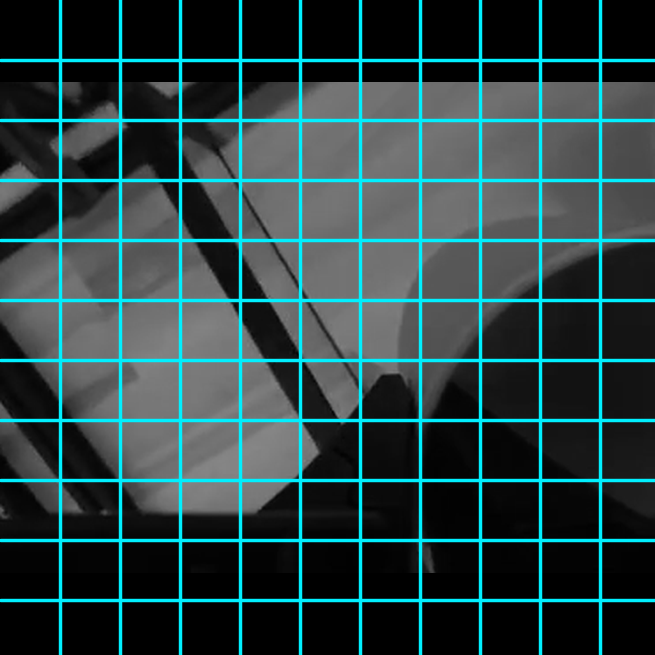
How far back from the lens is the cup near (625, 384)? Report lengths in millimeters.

141 mm

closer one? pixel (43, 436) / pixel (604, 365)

pixel (604, 365)

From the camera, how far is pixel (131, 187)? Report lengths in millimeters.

358 mm

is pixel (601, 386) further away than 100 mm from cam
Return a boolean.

true

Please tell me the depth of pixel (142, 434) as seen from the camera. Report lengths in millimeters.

389 mm

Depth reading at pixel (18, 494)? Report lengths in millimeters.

392 mm

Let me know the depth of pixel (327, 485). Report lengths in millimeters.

66 mm

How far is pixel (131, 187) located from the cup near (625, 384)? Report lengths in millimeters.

310 mm

